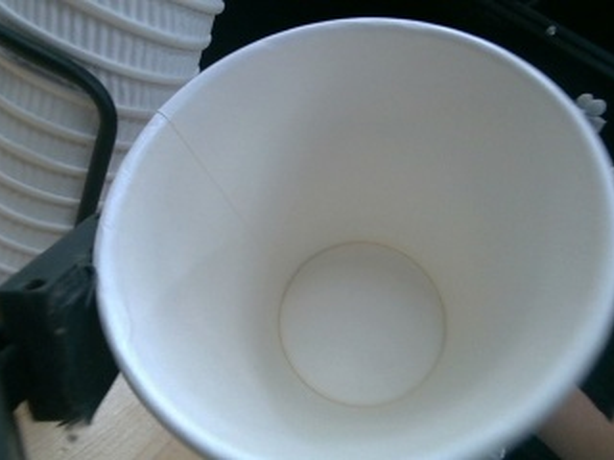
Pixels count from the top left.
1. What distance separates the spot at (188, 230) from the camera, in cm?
9.0
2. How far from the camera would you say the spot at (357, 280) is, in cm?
11.4
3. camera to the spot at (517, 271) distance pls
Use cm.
8.3
